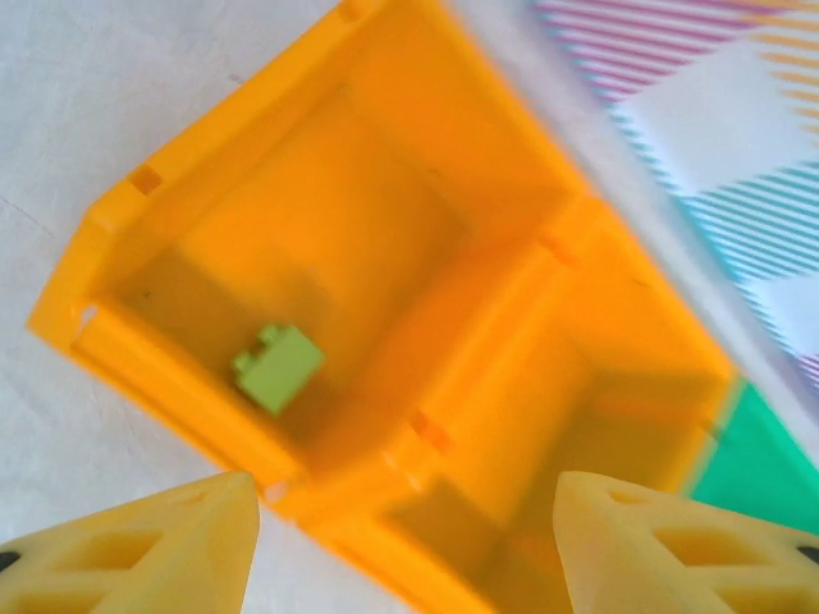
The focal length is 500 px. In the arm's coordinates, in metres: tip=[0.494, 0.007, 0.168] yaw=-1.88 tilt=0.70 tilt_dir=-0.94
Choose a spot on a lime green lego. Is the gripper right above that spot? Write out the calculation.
Lime green lego: pixel (271, 374)
Going straight down, the gripper lands at: (278, 428)
Error right in the image ≈ -0.001 m
Error up in the image ≈ 0.020 m
Image right, in the arm's axes = (cos(yaw), sin(yaw)) = (cos(-1.88), sin(-1.88)) = (-0.304, -0.953)
Image up, in the arm's axes = (-sin(yaw), cos(yaw)) = (0.953, -0.304)
Move = error right · image right + error up · image up = -0.001 · (-0.304, -0.953) + 0.020 · (0.953, -0.304) = (0.019, -0.005) m
New position = tip + move = (0.494, 0.007) + (0.019, -0.005) = (0.513, 0.002) m
Length of the move = √(0.019² + (-0.005)²) = 0.01965 m
Lined up (within 0.02 m)? 0.01965 < 0.02, so yes
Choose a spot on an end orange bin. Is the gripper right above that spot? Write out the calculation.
End orange bin: pixel (374, 201)
Going straight down, the gripper lands at: (278, 428)
Error right in the image ≈ 0.053 m
Error up in the image ≈ 0.103 m
Image right, in the arm's axes = (cos(yaw), sin(yaw)) = (cos(-1.88), sin(-1.88)) = (-0.304, -0.953)
Image up, in the arm's axes = (-sin(yaw), cos(yaw)) = (0.953, -0.304)
Move = error right · image right + error up · image up = 0.053 · (-0.304, -0.953) + 0.103 · (0.953, -0.304) = (0.082, -0.082) m
New position = tip + move = (0.494, 0.007) + (0.082, -0.082) = (0.576, -0.075) m
Length of the move = √(0.082² + (-0.082)²) = 0.116 m
Lined up (within 0.02 m)? 0.116 ≥ 0.02, so no
